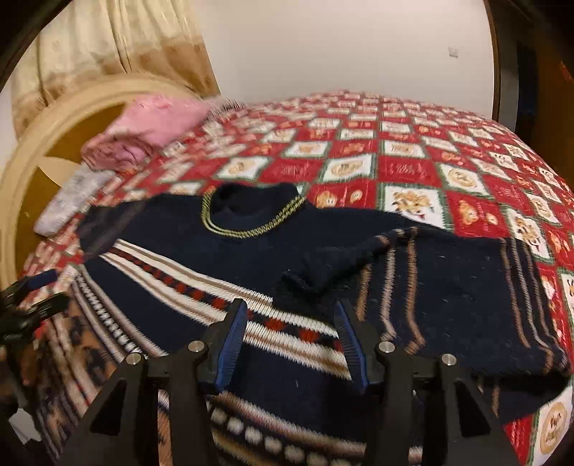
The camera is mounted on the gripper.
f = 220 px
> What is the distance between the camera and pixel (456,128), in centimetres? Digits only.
44.0
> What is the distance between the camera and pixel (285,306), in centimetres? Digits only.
16.3
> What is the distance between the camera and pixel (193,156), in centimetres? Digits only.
51.0
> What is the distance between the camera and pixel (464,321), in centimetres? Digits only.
10.8
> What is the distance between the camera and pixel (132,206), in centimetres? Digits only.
37.4
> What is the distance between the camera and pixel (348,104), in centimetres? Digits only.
72.5
